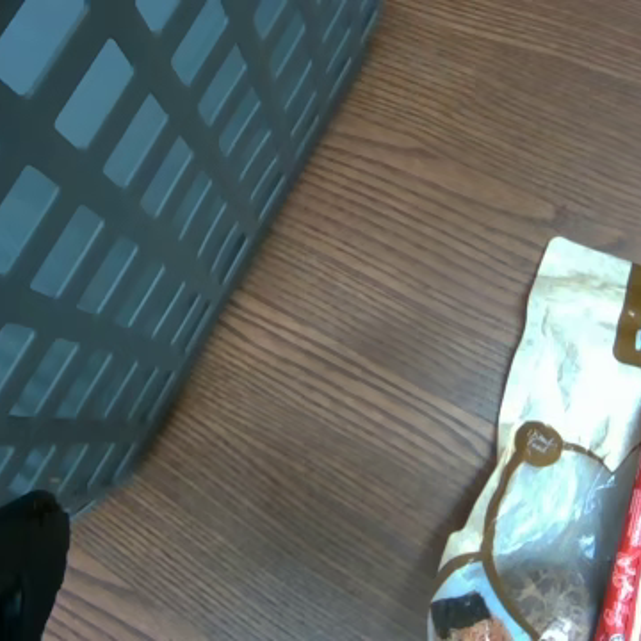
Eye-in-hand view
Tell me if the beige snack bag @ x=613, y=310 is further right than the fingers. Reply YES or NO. YES
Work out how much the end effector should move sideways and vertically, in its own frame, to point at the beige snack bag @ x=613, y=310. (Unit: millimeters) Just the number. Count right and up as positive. [127, -51]
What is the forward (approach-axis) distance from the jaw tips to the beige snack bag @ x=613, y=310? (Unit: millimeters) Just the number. 196
